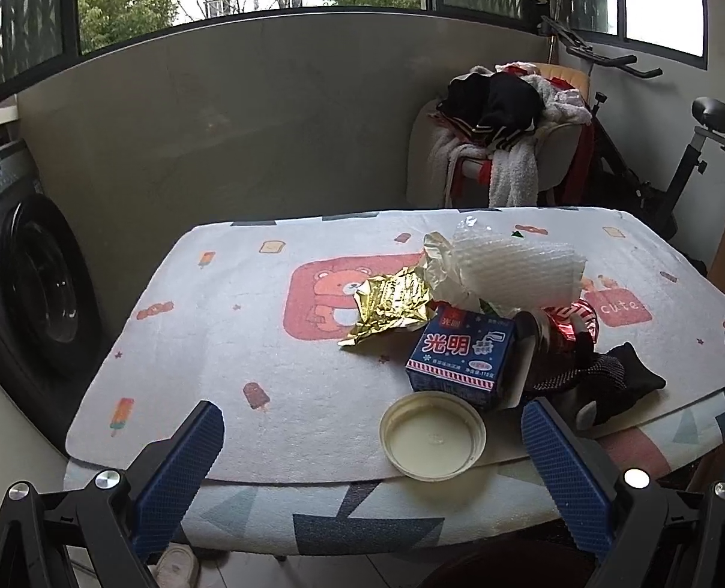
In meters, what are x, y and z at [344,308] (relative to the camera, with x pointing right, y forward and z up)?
(-0.022, 0.464, -0.019)

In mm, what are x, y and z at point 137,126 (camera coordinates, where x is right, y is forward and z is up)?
(-677, 877, 504)

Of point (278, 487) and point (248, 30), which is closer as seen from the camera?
point (278, 487)

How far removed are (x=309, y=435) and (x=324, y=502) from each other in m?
0.069

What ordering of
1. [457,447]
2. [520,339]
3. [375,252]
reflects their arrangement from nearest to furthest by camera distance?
[457,447] → [520,339] → [375,252]

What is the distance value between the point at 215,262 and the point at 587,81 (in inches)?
56.00

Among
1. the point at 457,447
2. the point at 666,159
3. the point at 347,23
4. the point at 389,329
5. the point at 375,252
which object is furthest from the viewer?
the point at 666,159

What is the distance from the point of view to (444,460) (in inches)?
11.23

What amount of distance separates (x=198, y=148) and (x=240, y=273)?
725 millimetres

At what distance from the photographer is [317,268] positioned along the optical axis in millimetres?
546

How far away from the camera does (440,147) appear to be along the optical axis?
123.1 centimetres

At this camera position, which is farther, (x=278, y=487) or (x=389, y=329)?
(x=389, y=329)

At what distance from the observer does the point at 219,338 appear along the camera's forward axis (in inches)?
16.87

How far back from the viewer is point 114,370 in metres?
0.382

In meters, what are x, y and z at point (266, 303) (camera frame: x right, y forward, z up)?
(-0.129, 0.483, -0.013)

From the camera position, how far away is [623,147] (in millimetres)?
1317

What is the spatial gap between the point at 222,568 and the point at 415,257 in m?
0.735

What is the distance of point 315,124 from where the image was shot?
1.183 m

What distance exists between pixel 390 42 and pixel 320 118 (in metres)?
0.399

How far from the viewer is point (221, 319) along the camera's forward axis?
1.503 ft

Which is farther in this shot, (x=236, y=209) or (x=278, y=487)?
(x=236, y=209)

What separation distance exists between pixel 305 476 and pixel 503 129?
114.8 cm

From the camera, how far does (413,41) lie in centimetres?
115.7
